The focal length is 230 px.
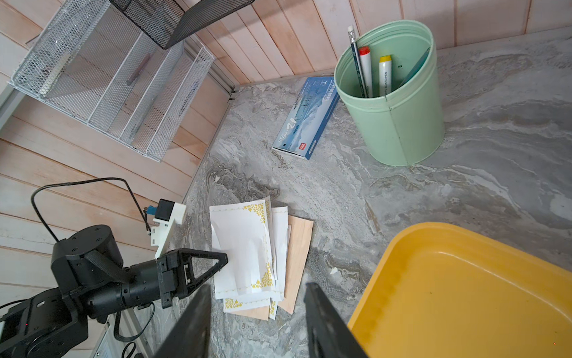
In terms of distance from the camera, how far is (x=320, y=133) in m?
0.482

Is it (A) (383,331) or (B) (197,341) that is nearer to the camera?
(B) (197,341)

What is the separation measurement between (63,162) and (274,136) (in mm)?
520

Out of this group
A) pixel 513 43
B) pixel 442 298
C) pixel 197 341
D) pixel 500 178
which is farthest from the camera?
pixel 513 43

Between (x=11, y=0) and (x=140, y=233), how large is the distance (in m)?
0.580

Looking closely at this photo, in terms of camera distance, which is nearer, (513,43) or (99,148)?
(513,43)

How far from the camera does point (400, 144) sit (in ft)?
1.067

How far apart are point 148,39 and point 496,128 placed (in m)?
0.723

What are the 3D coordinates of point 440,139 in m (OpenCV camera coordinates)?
(0.216, -0.054, 0.346)

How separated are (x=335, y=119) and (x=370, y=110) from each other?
208 millimetres

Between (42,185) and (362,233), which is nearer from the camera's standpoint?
(362,233)

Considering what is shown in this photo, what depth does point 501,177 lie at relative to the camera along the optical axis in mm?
306

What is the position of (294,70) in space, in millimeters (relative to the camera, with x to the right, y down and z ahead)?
(19, -280, 613)

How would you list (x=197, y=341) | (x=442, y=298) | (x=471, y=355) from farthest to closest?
(x=442, y=298)
(x=471, y=355)
(x=197, y=341)

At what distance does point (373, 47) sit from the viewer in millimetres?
310

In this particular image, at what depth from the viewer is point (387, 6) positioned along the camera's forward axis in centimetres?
39.7

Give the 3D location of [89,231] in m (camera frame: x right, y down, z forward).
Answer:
(-0.261, 0.065, 0.273)

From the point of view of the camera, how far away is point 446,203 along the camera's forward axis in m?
0.325

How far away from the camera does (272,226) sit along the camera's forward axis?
0.440 metres

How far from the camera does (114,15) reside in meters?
0.479

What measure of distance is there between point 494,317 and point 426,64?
0.247m

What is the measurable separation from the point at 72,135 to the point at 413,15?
0.759 m

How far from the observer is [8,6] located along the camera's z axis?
0.381 meters
